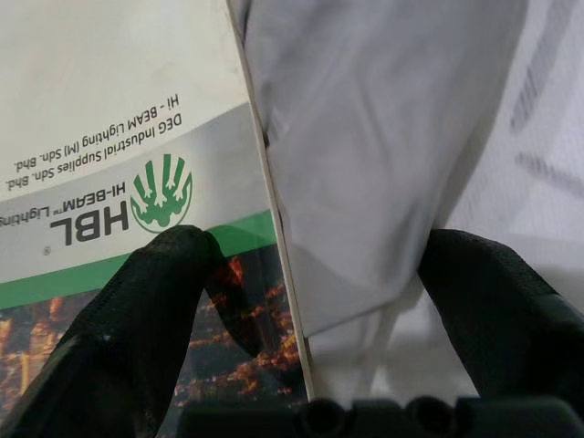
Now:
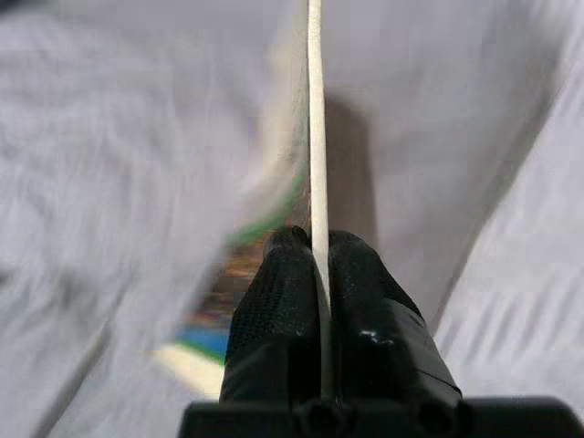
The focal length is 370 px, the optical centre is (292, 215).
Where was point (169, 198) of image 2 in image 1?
out of view
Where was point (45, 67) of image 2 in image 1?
out of view
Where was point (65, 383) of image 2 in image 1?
out of view
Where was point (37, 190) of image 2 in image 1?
out of view
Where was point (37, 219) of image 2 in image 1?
out of view
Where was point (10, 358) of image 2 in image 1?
out of view
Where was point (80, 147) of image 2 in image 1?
out of view
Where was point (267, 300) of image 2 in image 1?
on the gripper
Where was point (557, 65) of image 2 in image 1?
out of view
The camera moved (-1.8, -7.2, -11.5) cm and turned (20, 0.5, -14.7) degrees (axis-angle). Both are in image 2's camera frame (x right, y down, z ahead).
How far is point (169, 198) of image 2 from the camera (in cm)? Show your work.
Same point in image 1: out of view, so can't triangulate
Depth by eye ≈ 31.8 cm
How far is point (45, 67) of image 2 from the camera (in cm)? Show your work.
Same point in image 1: out of view, so can't triangulate
Depth by eye ≈ 62.3 cm
